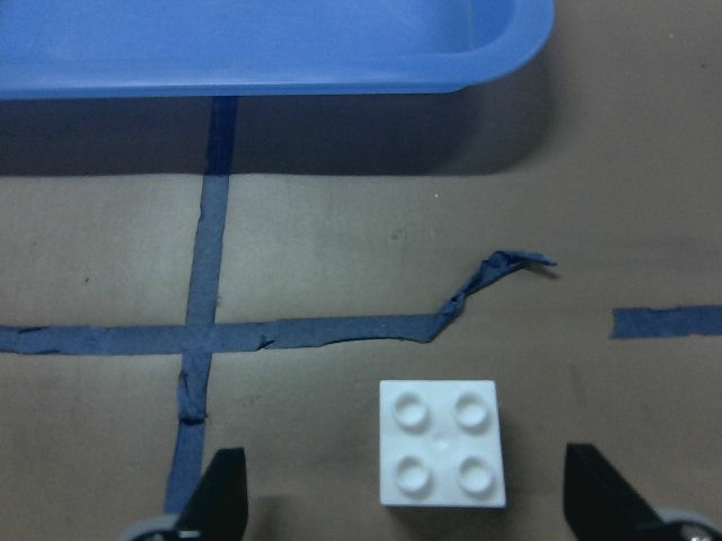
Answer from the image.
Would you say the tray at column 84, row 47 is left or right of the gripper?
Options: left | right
left
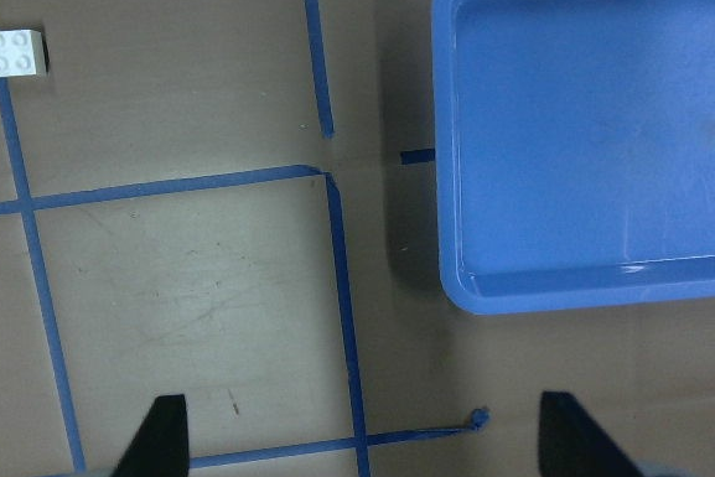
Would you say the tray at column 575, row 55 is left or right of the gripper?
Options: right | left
right
